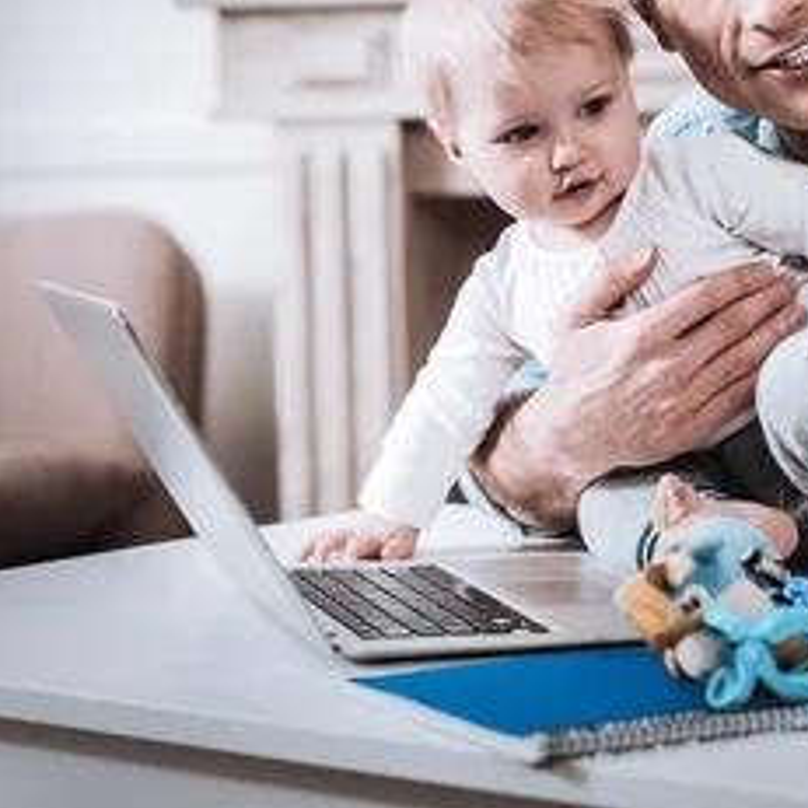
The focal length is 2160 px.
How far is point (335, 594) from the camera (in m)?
1.13
